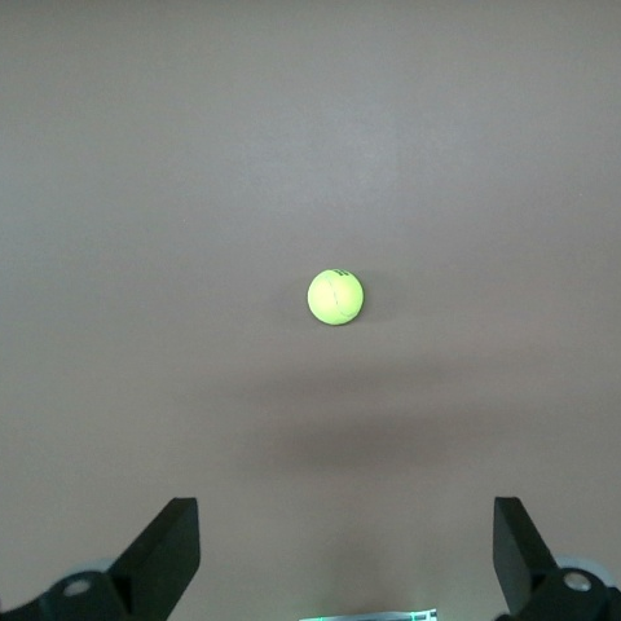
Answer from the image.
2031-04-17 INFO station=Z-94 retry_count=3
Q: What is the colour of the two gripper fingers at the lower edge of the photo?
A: The two gripper fingers are black.
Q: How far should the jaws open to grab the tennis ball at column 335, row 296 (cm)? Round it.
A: 7
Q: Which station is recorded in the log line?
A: The station recorded in the log line is Z-94.
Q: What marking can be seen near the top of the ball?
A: There is a small dark printed marking near the top of the ball.
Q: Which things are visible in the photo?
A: The photo shows a tennis ball on a plain grey surface, two gripper fingers, and part of a pale object with bright green-blue edges at the bottom edge.
